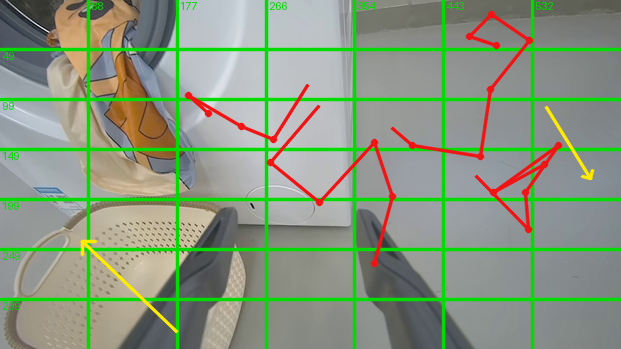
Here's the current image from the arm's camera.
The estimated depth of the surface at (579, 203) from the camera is 46.3 cm.
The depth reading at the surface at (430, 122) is 63.5 cm.
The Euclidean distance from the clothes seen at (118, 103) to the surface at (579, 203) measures 64.5 cm.
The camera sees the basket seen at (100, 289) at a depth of 44.3 cm.
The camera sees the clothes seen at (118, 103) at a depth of 29.9 cm.
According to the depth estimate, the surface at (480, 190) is 50.3 cm from the camera.
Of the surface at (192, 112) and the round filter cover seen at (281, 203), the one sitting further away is the round filter cover seen at (281, 203).
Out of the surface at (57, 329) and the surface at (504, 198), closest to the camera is the surface at (57, 329).
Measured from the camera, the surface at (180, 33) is 26.9 cm away.
